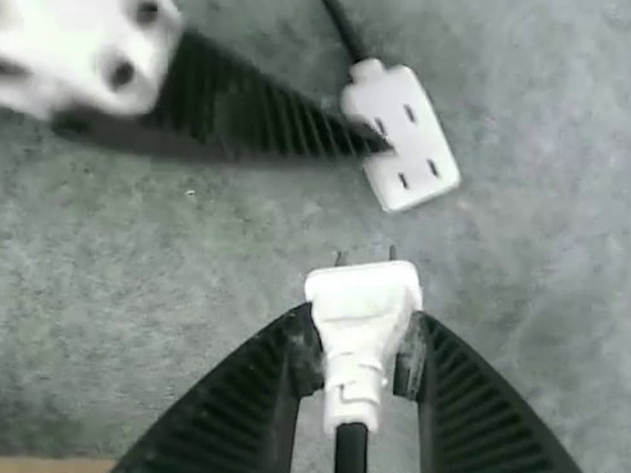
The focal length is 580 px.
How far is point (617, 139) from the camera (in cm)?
26.2
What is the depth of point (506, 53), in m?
0.246
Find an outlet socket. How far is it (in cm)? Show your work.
Position in the image: (398, 151)
Edges: (366, 61), (424, 201)
Size in the image = sqrt((424 - 366)^2 + (201 - 61)^2) = 152 px
True size ≈ 5.8 cm
Depth = focal length * true size / size in the image = 580 * 5.8 / 152 = 22.1 cm
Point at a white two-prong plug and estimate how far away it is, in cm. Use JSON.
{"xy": [361, 294], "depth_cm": 13.1}
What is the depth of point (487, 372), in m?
0.110
